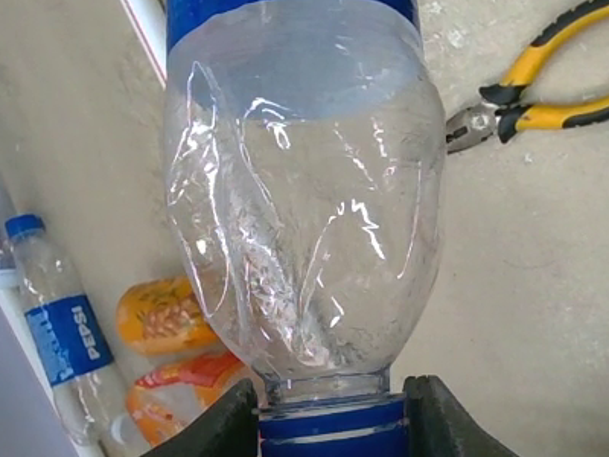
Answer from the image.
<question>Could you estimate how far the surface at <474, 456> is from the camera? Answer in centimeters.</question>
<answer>About 9.2 cm</answer>
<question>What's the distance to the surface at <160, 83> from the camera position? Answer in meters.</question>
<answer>About 0.538 m</answer>
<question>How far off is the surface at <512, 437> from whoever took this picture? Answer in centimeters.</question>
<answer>About 42.4 cm</answer>
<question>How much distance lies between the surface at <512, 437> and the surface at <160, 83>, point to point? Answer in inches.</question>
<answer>About 14.8 in</answer>
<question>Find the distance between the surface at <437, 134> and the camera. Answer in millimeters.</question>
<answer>About 133 mm</answer>
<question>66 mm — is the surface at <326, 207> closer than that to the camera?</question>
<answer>No</answer>
